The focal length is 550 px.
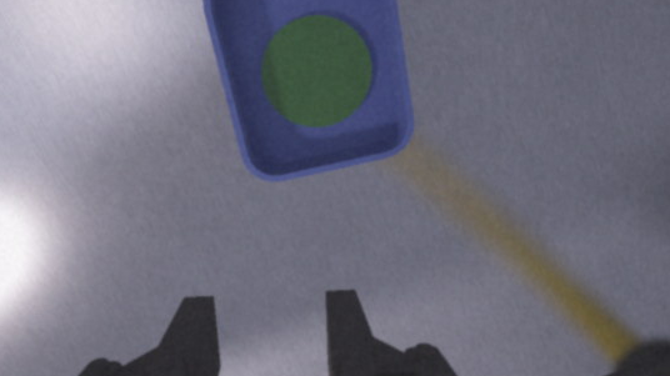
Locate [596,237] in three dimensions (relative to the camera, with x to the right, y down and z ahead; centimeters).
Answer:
(23.6, 4.5, 51.0)

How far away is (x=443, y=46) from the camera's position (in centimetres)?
43.6

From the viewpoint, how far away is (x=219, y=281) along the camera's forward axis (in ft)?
1.574

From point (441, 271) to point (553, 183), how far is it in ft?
0.405

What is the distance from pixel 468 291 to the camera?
1.683ft

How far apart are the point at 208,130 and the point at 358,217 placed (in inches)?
5.74

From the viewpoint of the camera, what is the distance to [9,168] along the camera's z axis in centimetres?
42.6

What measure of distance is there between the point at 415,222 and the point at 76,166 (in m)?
0.284

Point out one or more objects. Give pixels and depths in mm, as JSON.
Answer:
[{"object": "tray", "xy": [284, 1], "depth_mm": 407}, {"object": "coaster", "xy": [316, 70], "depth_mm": 423}]

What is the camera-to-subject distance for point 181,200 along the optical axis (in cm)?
45.1

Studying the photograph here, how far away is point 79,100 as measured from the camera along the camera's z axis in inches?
16.35

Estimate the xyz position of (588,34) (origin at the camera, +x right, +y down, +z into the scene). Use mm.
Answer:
(201, -122, 446)

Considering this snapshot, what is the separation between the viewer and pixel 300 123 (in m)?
0.435

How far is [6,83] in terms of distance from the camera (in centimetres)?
40.5

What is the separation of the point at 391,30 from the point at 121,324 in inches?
13.29
